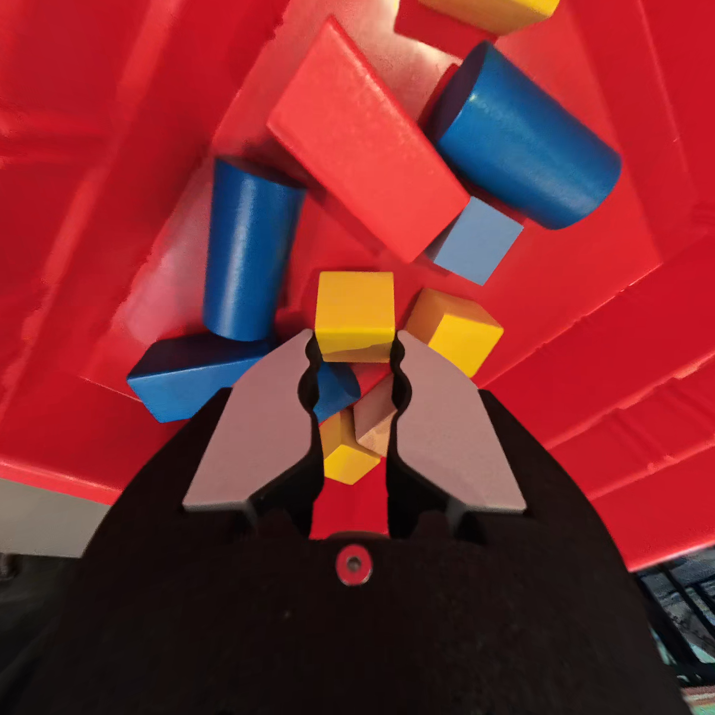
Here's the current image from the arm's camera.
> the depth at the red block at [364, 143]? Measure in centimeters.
The red block at [364, 143] is at a depth of 8.7 centimeters.
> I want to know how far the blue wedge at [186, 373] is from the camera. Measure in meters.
From where the picture was taken, the blue wedge at [186, 373] is about 0.128 meters away.
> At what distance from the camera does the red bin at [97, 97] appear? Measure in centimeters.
Along the camera's viewing axis, the red bin at [97, 97] is 5.6 centimeters out.
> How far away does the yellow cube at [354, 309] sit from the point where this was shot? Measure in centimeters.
From the viewpoint of this photo, the yellow cube at [354, 309] is 12.2 centimeters away.
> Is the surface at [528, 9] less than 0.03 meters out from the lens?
Nope.
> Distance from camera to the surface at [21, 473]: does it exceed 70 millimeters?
Yep.
